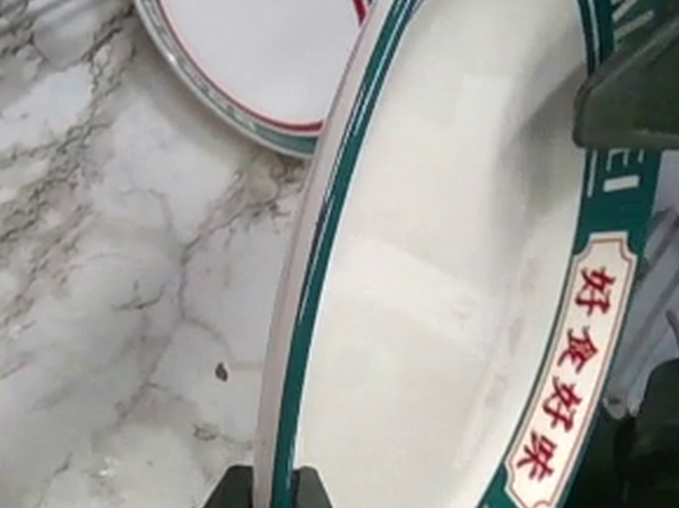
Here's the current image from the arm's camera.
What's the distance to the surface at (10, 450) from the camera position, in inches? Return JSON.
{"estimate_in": 14.7}
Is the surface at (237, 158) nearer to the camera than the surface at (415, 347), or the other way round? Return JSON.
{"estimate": "surface at (415, 347)"}
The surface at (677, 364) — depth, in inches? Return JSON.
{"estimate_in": 20.7}
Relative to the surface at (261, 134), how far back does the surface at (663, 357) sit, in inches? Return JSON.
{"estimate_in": 9.1}
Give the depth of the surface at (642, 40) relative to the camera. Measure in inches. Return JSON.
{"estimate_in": 7.9}
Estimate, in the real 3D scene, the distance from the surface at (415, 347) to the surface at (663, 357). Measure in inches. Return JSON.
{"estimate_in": 23.0}
